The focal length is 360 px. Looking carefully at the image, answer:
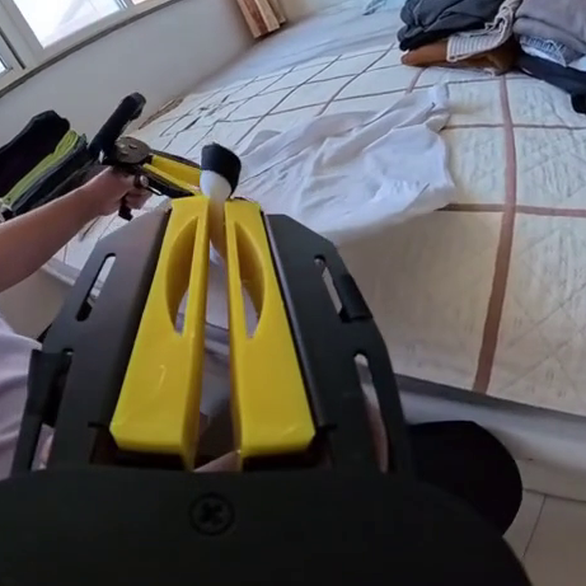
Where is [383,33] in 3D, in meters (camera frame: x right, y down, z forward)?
(0.343, -0.841, 0.991)

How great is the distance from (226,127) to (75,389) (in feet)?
2.886

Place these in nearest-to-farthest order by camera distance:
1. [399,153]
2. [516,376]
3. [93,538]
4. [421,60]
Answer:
1. [93,538]
2. [516,376]
3. [399,153]
4. [421,60]

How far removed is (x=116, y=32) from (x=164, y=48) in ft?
0.900

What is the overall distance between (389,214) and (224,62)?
6.194 ft

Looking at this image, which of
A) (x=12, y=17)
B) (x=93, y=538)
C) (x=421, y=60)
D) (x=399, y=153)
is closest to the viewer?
(x=93, y=538)

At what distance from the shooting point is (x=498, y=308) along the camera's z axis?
269 millimetres

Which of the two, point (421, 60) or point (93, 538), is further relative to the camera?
point (421, 60)

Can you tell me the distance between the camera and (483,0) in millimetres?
433

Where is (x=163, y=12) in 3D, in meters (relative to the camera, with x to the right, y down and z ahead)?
(-0.611, -1.446, 1.388)

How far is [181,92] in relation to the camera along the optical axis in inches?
61.44

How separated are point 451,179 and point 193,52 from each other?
5.931 ft

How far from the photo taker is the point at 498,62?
0.497m

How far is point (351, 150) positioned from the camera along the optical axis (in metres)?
0.495

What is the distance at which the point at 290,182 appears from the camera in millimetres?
497

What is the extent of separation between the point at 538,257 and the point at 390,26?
1.197 metres

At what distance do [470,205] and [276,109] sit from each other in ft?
1.955

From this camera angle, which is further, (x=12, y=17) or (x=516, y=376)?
(x=12, y=17)

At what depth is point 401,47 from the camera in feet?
2.191

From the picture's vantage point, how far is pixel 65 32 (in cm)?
119.8

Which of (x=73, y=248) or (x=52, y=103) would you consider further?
(x=52, y=103)

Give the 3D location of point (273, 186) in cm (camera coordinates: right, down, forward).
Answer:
(-2.5, -15.5, 50.5)

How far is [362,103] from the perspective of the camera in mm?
619
